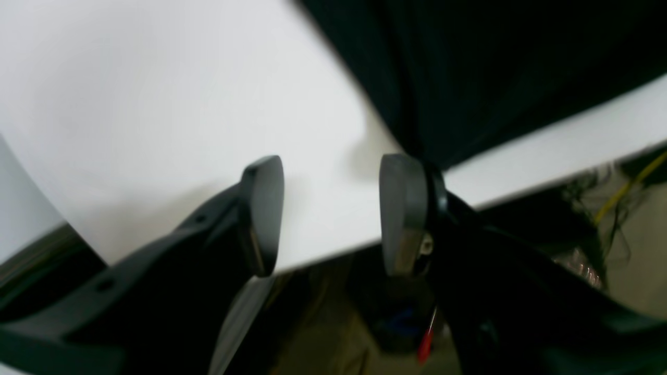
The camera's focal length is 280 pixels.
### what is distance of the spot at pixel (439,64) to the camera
around 15.9 centimeters

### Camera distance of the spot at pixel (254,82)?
around 18.3 centimeters

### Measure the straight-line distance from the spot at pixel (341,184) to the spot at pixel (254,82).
around 8.9 centimeters

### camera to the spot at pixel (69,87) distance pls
around 21.1 centimeters

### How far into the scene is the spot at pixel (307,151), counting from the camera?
around 19.7 centimeters

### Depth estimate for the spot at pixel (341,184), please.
around 20.2 centimeters

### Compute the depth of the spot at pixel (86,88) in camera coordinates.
around 20.9 centimeters

